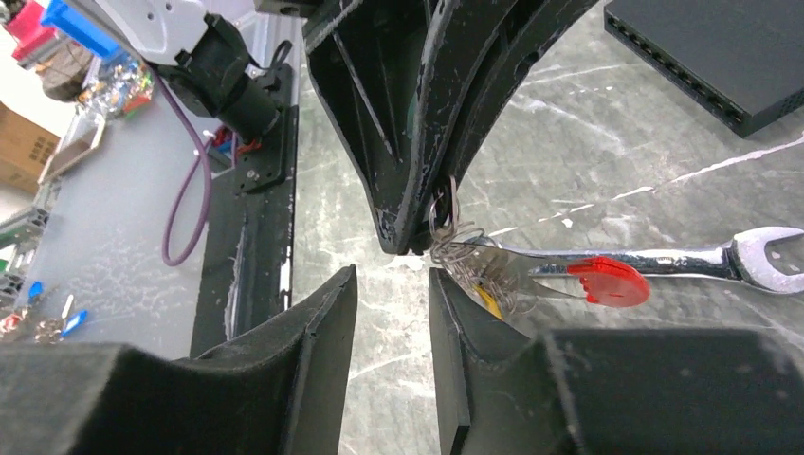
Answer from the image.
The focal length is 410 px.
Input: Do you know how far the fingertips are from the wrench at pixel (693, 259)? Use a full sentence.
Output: Distance from the claw tips to the wrench at pixel (693, 259) is estimated at 21.6 cm.
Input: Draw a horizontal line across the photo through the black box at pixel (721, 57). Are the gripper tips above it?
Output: No.
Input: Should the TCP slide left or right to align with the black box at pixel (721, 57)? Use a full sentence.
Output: To grasp the black box at pixel (721, 57), the jaws have to slide right.
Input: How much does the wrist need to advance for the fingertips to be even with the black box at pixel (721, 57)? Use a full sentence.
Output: Ignoring sideways offset, the black box at pixel (721, 57) is ahead of the fingertips along the tool axis by 19.7 cm.
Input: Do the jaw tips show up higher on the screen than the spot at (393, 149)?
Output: No.
